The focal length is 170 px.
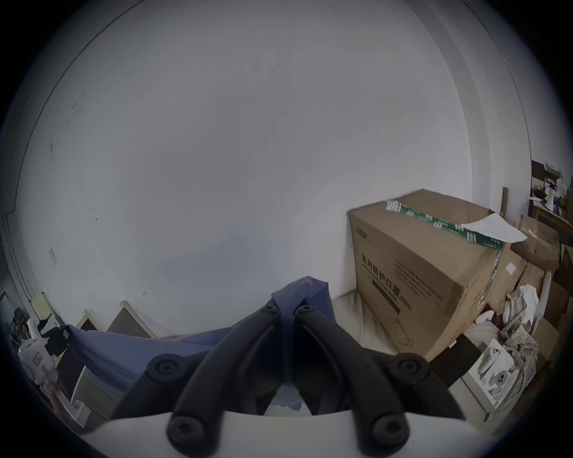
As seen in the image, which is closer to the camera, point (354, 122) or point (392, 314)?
point (392, 314)

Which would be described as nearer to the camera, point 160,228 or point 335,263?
point 160,228

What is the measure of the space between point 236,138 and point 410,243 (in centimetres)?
71.9

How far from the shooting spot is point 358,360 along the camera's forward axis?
0.047 meters

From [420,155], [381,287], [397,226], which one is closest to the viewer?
[397,226]

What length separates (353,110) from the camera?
606 mm

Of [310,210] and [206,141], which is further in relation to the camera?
[310,210]

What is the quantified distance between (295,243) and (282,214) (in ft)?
0.499

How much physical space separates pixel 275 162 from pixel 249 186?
0.145m

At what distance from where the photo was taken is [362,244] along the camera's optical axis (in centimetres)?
71.7

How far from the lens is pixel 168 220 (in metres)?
0.658

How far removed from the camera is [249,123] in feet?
1.903

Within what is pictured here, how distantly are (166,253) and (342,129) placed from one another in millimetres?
1008

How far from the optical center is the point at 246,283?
822 mm

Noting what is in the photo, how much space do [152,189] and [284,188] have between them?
604 mm

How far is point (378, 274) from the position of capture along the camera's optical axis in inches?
24.81

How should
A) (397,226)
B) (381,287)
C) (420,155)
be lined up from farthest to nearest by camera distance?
(420,155)
(381,287)
(397,226)

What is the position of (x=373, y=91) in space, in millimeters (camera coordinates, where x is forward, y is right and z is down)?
(570, 425, -674)

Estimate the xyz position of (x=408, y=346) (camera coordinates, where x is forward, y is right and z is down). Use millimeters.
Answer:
(431, 466, 445)

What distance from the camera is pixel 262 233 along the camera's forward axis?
0.747 metres

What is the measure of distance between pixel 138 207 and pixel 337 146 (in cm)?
96.6

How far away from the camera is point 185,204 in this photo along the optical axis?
651 millimetres

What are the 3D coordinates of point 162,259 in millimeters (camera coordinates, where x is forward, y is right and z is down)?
(712, -633, 155)
